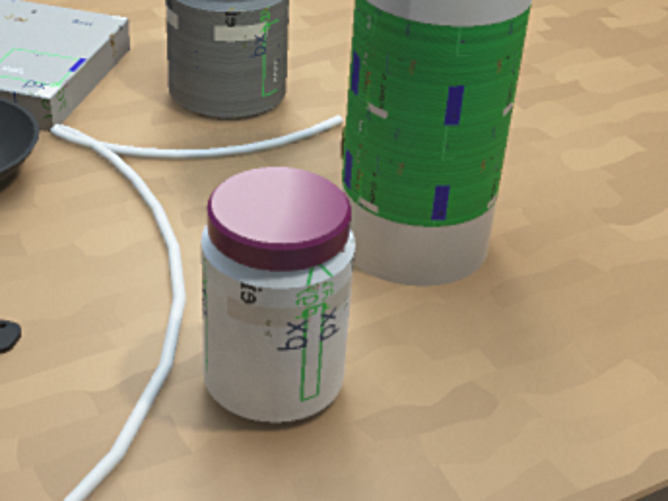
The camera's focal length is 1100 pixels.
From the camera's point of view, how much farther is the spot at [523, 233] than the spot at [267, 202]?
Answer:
The camera's distance to the spot at [523, 233] is greater than its distance to the spot at [267, 202] by 0.177m.
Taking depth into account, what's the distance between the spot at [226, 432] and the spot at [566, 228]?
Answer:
As the crow flies, the spot at [226, 432] to the spot at [566, 228] is 0.261m.
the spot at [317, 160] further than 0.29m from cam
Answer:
Yes.
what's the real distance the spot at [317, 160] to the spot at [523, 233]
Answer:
The distance of the spot at [317, 160] from the spot at [523, 233] is about 0.142m.
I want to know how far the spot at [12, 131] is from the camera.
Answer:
The spot at [12, 131] appears at a camera distance of 0.691m.
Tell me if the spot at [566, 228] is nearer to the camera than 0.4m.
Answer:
No.
